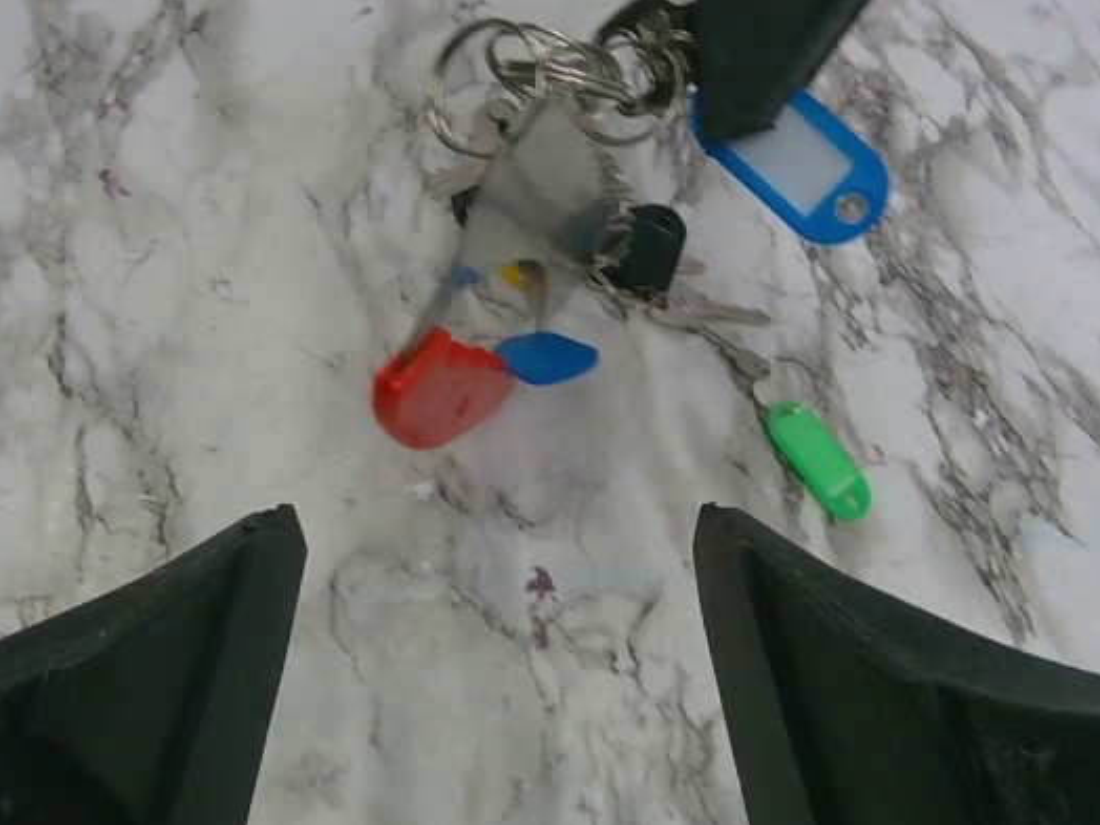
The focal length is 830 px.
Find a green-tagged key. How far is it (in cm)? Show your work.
Location: (796, 427)
Endpoints: (774, 403), (864, 514)
Size in the image = sqrt((864 - 774)**2 + (514 - 403)**2) = 143 px
Physical size ~ 5.0 cm
Depth = focal length * physical size / size in the image = 830 * 5.0 / 143 = 29.0 cm
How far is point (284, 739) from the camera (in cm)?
21.6
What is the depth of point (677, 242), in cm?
29.4
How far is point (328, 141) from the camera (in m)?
0.31
